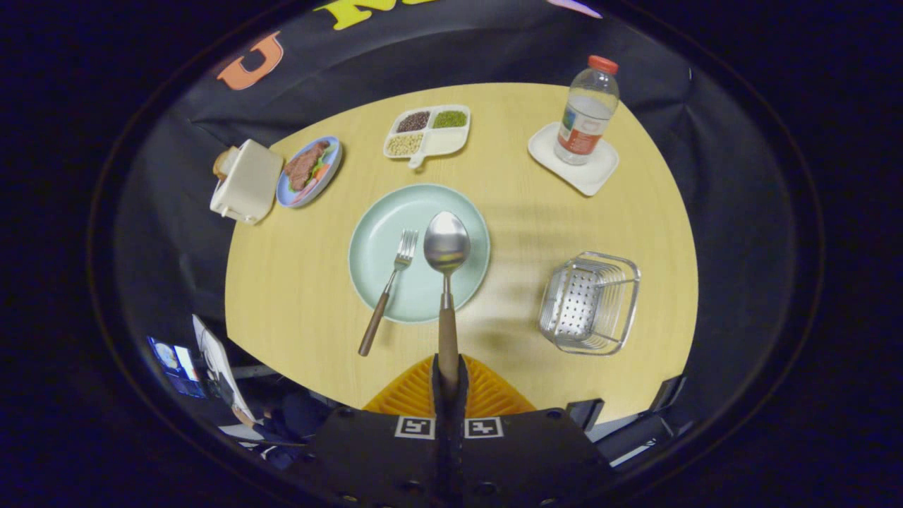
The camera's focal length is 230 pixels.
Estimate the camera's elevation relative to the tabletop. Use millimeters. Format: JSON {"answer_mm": 286}
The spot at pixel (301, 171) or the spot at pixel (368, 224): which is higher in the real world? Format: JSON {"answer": "spot at pixel (301, 171)"}
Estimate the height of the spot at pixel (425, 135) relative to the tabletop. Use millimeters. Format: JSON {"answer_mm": 17}
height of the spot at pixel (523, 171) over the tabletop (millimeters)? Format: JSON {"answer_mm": 0}
